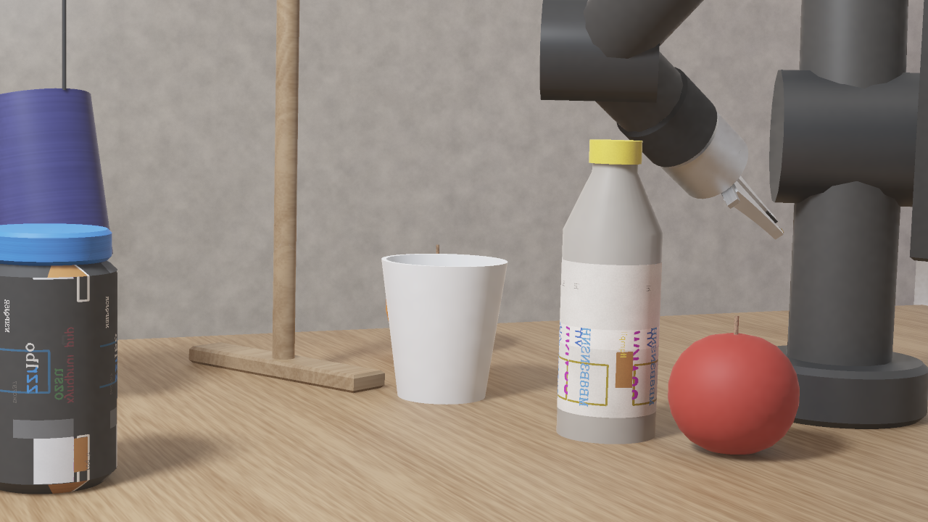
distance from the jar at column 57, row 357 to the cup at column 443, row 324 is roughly 0.295 metres
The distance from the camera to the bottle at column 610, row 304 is 0.848 metres.
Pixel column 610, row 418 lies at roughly 0.854 metres from the camera.
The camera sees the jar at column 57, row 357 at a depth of 0.708 metres.
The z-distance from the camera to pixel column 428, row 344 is 0.948 metres.
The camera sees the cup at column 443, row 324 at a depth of 0.944 metres.
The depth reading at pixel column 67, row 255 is 0.708 metres.
